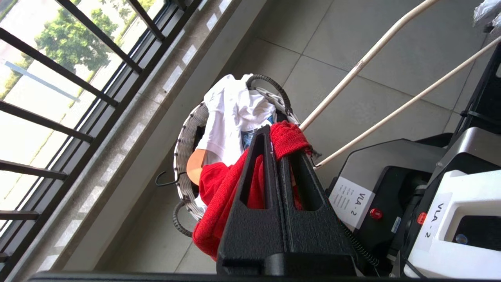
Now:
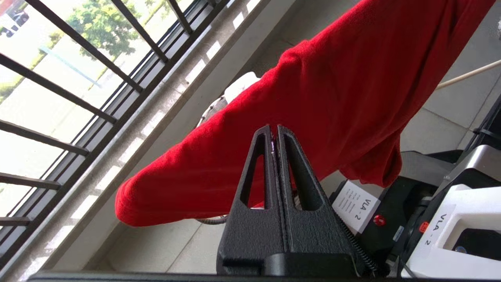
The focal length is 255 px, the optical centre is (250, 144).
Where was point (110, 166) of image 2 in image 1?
[91, 187]
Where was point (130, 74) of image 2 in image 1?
[103, 89]
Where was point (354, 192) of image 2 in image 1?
[347, 187]
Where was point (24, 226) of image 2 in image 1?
[1, 263]
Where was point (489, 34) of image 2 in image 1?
[462, 14]
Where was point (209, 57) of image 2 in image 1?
[185, 63]
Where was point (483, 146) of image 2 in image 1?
[473, 129]
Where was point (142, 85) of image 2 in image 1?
[117, 99]
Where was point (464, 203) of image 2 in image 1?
[460, 190]
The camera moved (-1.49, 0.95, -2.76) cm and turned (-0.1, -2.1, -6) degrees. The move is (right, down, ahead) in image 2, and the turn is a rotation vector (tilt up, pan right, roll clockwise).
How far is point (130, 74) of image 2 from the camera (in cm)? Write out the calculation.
Match in image 1: (103, 89)
Lens distortion: small
Without the rotation = (103, 89) rotated by (0.1, 2.1, 6) degrees = (122, 75)
Parallax in x = 122 − 130 = -8 px, too small to triangulate
Depth ≈ 81.6 cm
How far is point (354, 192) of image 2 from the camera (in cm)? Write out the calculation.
Match in image 1: (347, 187)
Lens distortion: small
Without the rotation = (347, 187) rotated by (0.1, 2.1, 6) degrees = (353, 198)
Parallax in y = 198 − 192 = 6 px, too small to triangulate
Depth ≈ 68.3 cm
